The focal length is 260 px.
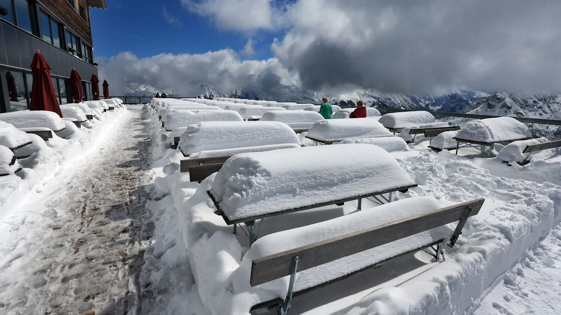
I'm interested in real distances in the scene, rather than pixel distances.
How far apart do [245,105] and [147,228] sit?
10.6m

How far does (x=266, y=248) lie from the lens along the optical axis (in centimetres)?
213

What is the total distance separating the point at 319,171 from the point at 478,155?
22.7 ft

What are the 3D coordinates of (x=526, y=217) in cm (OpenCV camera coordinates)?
(357, 87, 381)

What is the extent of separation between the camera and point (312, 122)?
400 inches

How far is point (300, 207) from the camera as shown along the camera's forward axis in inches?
116

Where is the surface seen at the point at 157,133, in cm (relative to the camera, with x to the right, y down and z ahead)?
(-492, -97, 1049)

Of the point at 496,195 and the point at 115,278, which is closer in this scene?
the point at 115,278

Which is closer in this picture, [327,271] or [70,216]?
[327,271]

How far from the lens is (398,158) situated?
6219 millimetres

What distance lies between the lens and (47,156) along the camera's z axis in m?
6.21

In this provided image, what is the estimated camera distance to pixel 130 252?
3.33m

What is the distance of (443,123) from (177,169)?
9.68 m

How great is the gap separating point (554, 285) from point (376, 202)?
2.21 m

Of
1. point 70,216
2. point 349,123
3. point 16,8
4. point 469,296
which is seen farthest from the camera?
point 16,8

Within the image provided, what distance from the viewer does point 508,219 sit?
12.3 feet

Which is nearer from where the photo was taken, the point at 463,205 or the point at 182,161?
the point at 463,205

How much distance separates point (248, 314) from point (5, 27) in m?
13.9

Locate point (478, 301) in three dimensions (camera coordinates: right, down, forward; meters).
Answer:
(2.02, 1.47, 2.68)

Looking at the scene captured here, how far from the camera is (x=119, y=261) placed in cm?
318

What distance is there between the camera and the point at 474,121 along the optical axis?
760 centimetres

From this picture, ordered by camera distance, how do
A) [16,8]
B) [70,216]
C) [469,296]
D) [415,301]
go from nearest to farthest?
1. [415,301]
2. [469,296]
3. [70,216]
4. [16,8]

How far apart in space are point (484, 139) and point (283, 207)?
710cm
